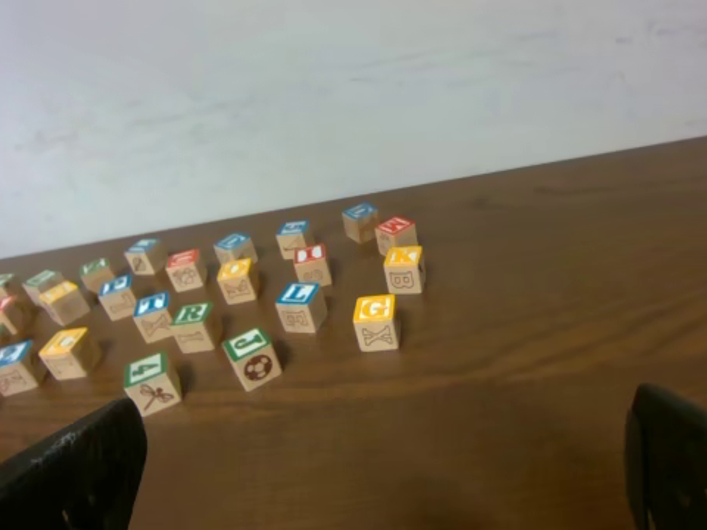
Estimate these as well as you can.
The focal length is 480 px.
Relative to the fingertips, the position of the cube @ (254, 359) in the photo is higher.
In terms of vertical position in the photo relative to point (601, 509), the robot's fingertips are further up.
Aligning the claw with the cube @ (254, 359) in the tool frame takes 9 cm left and 13 cm down.
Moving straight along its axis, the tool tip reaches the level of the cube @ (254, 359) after 21 cm.
